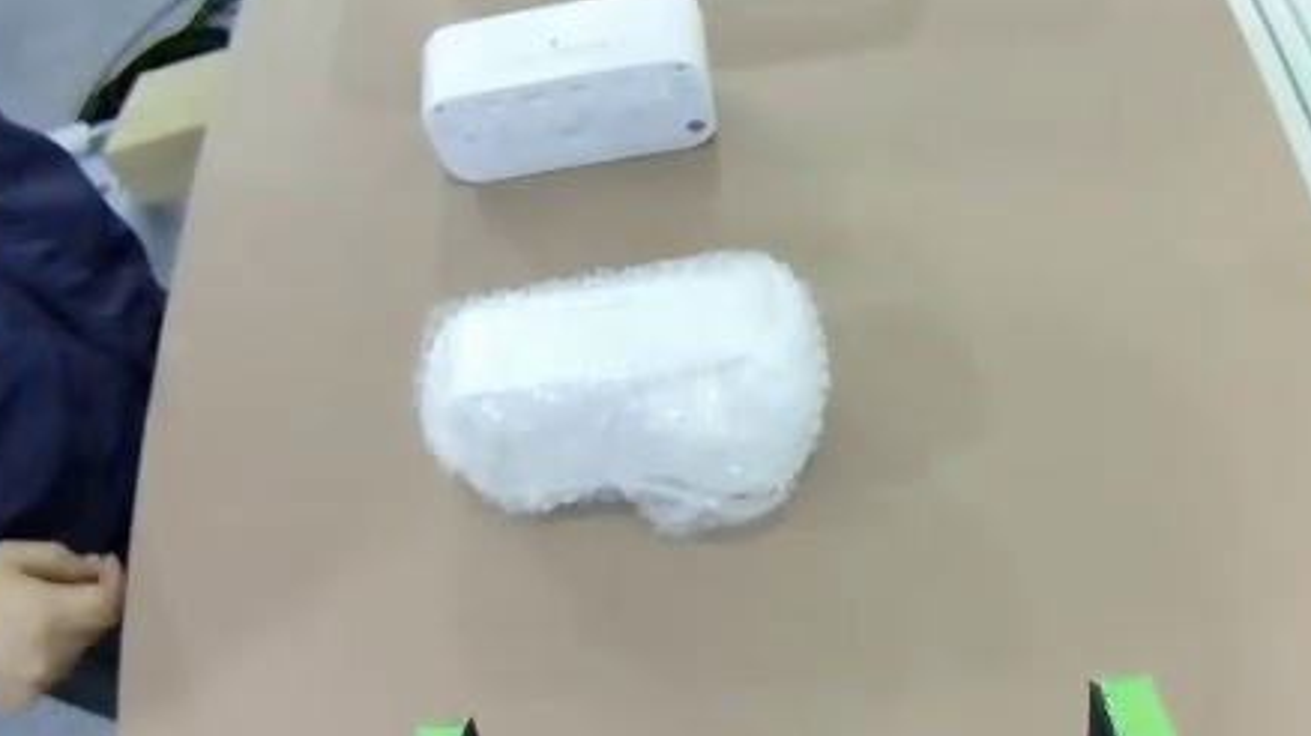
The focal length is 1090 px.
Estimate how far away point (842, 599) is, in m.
0.435
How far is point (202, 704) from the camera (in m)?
0.427
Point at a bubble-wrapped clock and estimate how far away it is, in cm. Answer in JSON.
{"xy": [624, 387], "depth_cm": 38.9}
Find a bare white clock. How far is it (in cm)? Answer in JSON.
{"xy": [570, 82], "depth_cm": 46.9}
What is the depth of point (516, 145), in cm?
50.3
